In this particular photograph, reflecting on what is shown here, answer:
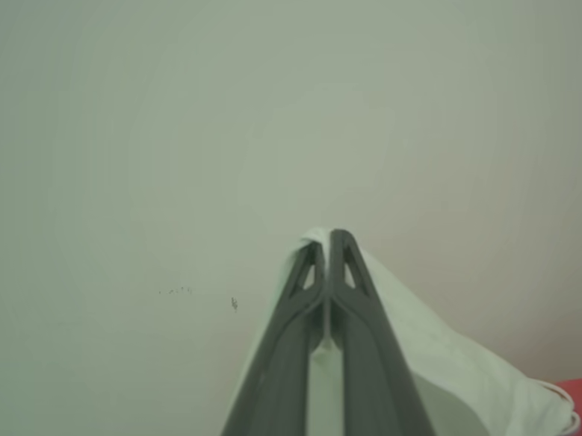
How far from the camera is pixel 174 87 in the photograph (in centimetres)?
34.5

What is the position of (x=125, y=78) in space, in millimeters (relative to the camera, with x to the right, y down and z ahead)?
(-141, -119, 325)

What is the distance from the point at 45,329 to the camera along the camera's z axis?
250mm

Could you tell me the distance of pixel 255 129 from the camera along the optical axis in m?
0.370

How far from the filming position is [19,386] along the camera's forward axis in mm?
250

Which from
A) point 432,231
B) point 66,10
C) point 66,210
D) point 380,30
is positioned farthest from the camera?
point 432,231

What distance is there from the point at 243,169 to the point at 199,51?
0.116m

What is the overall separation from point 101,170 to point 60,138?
0.031m

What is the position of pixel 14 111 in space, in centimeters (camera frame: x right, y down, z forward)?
(-17.9, -6.9, 24.7)

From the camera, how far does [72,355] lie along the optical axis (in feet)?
0.845

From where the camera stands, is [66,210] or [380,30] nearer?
[66,210]

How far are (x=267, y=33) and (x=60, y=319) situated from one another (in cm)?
30.6

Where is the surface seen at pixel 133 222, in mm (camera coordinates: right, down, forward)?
(-118, 3, 284)

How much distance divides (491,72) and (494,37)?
3.8cm

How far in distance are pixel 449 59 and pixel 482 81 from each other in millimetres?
51

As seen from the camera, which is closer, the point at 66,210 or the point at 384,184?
the point at 66,210

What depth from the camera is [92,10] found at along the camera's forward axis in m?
0.324

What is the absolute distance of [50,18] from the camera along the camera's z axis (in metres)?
0.311

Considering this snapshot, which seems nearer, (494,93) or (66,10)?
(66,10)

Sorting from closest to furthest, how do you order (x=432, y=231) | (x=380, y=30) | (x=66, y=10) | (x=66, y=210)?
(x=66, y=210), (x=66, y=10), (x=380, y=30), (x=432, y=231)

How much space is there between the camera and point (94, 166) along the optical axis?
260mm

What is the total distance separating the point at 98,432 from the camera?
0.271 m

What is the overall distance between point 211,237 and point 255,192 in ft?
0.206
